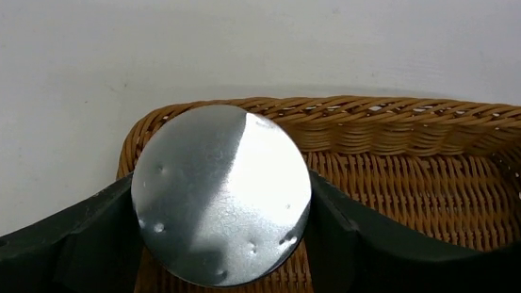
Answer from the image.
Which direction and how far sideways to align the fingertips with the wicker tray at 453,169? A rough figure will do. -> For the wicker tray at 453,169: 17 cm right.
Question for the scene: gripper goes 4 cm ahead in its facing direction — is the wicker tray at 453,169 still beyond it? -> yes
